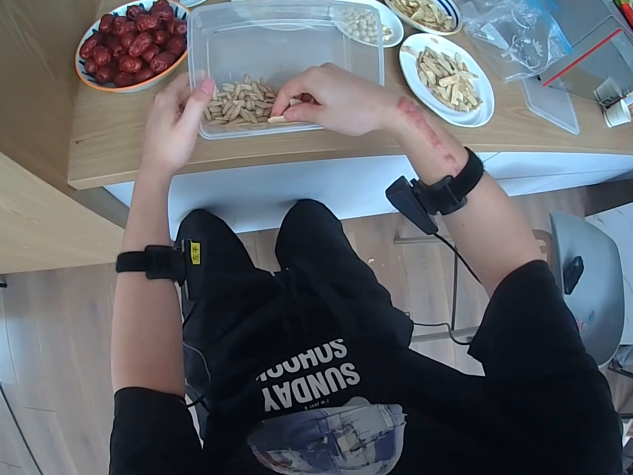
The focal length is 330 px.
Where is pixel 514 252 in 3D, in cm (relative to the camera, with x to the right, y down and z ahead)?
(20.0, 1.8, 28.6)

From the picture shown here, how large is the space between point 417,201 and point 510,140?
0.321m

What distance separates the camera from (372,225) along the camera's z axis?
134.9 centimetres

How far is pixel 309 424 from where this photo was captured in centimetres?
29.0

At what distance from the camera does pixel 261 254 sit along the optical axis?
1.208m

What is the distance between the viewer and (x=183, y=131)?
29.7 cm

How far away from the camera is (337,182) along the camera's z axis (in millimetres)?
822

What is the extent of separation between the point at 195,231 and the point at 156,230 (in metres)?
0.329

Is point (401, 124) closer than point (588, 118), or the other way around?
point (401, 124)

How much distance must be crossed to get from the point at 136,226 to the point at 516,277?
0.400m

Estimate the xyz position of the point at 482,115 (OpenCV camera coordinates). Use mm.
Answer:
(282, -200, 468)

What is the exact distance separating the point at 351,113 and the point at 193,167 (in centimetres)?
22.1

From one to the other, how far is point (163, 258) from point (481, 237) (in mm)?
329

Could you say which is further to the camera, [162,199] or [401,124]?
[162,199]

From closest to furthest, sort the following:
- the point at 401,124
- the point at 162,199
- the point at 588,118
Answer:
the point at 401,124 → the point at 162,199 → the point at 588,118

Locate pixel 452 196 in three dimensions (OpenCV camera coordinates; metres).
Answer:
(0.132, -0.038, 0.295)

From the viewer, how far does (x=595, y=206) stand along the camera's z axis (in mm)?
1808

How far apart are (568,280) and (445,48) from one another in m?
0.622

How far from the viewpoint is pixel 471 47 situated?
52.2 centimetres

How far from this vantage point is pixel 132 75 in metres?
0.332

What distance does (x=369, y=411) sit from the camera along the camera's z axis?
0.942 ft

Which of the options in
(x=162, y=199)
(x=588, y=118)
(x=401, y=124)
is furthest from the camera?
(x=588, y=118)
